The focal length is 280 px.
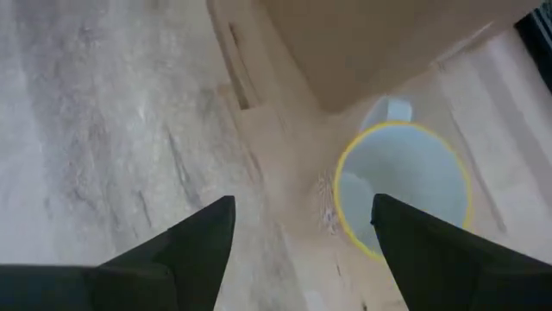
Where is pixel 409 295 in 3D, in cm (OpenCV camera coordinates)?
(3.9, 4.1, 8.3)

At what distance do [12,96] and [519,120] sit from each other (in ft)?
1.688

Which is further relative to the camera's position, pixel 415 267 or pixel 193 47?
pixel 193 47

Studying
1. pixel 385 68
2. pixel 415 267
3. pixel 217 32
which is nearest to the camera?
pixel 415 267

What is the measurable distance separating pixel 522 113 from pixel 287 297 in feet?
1.100

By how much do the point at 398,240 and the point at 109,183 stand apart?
23.3cm

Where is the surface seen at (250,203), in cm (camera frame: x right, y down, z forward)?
(-2.4, 4.1, 24.9)

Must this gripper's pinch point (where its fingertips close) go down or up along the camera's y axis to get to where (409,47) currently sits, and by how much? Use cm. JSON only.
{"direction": "up", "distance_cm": 9.4}

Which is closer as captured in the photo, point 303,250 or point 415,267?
point 415,267

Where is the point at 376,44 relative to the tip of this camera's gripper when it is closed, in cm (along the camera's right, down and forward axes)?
(6.1, -10.0, 9.2)

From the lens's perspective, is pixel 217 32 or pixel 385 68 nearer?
pixel 385 68

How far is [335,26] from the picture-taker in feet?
0.776

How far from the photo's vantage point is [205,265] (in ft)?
0.242

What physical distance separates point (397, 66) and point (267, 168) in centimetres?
13.7

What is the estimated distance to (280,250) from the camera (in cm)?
24.4

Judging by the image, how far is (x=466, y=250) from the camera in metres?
0.063

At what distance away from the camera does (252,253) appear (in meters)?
0.240

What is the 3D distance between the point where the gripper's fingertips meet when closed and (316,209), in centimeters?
15.4

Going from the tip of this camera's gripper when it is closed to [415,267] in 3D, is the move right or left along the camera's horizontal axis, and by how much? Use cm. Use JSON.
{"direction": "right", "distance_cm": 2.9}

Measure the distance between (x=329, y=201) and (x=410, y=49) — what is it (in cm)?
14.2

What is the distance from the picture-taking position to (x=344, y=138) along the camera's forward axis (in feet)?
0.911

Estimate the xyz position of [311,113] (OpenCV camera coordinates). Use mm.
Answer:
(34, -43, 278)

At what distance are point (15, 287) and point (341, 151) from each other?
0.259 m

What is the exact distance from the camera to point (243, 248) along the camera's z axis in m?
0.240

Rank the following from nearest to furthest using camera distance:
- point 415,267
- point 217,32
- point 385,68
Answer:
point 415,267 < point 385,68 < point 217,32

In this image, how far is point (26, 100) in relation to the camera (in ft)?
0.789

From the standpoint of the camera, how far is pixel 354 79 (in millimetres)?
244
